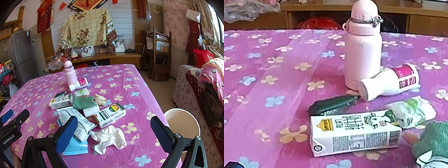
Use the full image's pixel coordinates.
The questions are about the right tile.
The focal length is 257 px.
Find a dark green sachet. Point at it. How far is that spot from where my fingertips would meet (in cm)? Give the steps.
Where the fingertips would meet: pixel (355, 163), depth ≈ 13.1 cm
Dark green sachet: pixel (333, 104), depth ≈ 40.4 cm
Ahead = object depth - fingertip depth = 40.4 - 13.1 = 27.3 cm
Right of the fingertips ≈ -3.6 cm
Down from the fingertips ≈ -2.1 cm
Straight-line distance = sqrt(ahead^2 + right^2 + down^2) = sqrt(27.3^2 + (-3.6)^2 + (-2.1)^2) = 27.6 cm
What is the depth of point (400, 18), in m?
1.530
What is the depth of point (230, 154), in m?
0.333
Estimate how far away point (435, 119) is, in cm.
41.5
